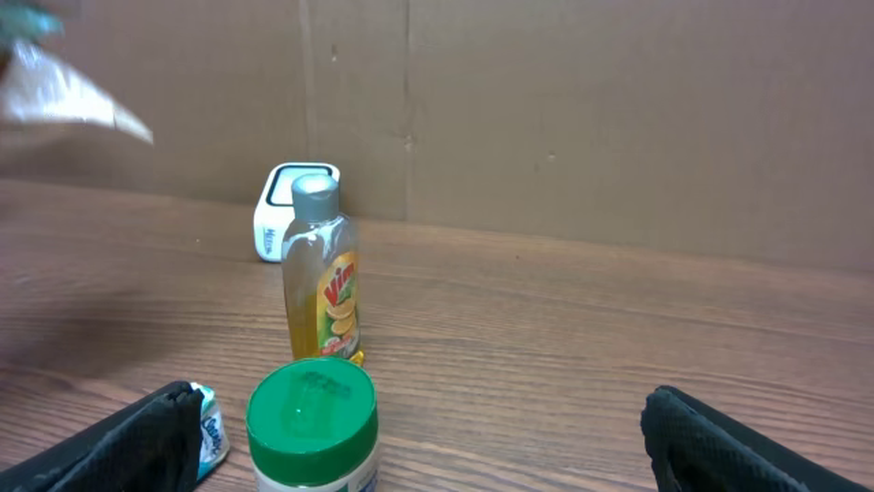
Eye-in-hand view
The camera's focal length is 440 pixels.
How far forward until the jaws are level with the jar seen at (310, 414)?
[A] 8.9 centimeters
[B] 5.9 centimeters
A
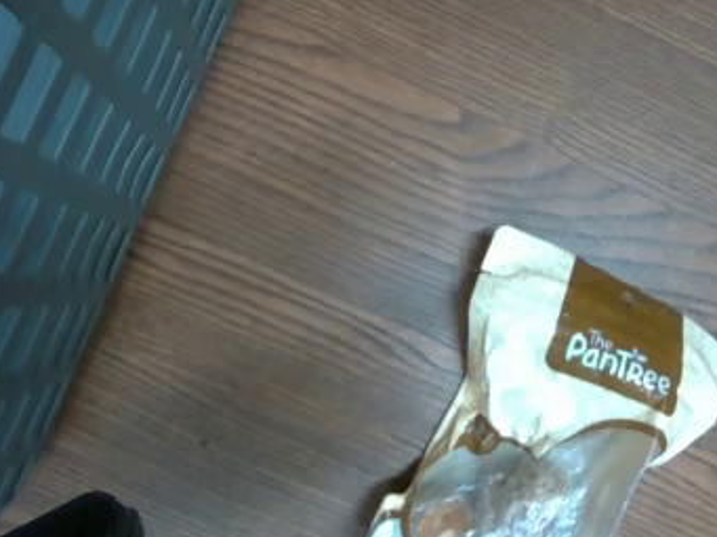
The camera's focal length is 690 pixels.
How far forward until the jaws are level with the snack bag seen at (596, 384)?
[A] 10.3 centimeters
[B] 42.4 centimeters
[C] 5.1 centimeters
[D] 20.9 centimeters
D
